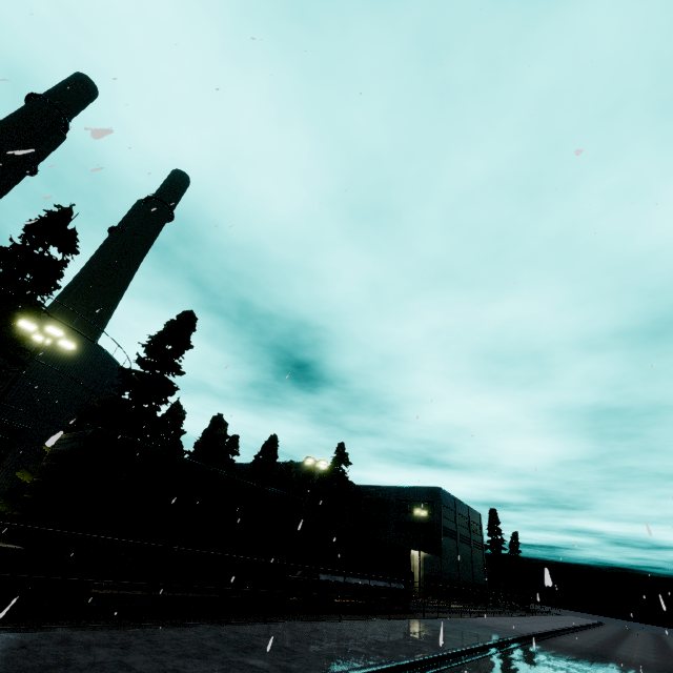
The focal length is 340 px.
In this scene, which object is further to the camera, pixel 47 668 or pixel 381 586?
pixel 381 586

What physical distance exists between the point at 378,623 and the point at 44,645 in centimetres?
1622

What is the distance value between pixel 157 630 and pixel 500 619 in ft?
117

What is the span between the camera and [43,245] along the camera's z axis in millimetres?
20438

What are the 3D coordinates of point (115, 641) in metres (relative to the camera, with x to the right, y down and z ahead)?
(-5.40, 7.45, 8.20)

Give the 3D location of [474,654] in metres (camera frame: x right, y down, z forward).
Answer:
(6.23, 14.33, 15.16)

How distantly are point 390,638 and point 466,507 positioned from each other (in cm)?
6027

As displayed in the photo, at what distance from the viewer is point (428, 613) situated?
87.4 ft

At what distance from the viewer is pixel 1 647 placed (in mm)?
6777

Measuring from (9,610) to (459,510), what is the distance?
2621 inches

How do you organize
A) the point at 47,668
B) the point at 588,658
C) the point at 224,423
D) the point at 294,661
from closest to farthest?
the point at 47,668 → the point at 294,661 → the point at 588,658 → the point at 224,423

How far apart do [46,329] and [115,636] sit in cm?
1405

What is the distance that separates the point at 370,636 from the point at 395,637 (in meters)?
1.52

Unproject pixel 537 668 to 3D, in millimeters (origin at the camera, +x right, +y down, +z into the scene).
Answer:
(8934, 14720, 14930)

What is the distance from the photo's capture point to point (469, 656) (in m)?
14.5

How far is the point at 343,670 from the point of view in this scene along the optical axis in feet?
29.2

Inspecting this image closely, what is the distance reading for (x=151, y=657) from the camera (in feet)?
24.9

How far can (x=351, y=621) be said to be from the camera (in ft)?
55.5

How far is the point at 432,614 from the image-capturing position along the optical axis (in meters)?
26.6

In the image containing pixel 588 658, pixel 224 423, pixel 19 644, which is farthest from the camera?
pixel 224 423

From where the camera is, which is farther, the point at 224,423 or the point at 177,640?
the point at 224,423

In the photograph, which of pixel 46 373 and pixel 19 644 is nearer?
pixel 19 644

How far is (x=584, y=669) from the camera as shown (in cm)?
1647
